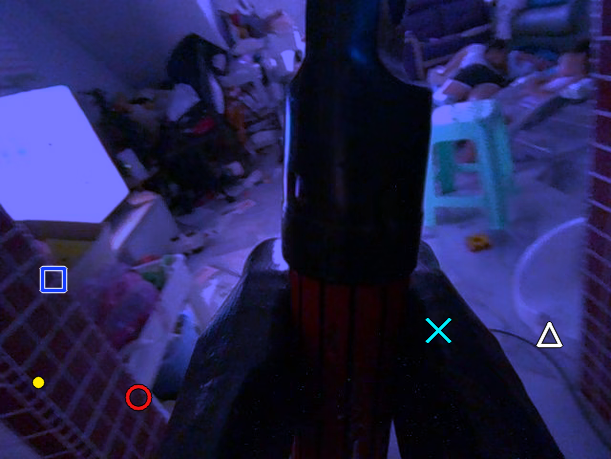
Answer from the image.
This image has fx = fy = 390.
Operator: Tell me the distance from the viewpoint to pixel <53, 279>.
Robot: 24.4 inches or so.
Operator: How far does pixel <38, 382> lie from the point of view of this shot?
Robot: Around 21.3 inches.
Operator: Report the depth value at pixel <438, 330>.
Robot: 2.4 inches, roughly.
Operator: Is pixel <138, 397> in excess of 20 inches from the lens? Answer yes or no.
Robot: yes
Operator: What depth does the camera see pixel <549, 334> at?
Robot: Approximately 36.3 inches.
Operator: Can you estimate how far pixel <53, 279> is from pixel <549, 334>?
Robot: Just about 40.8 inches.
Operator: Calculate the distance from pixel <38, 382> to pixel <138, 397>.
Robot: That's roughly 9.2 inches.
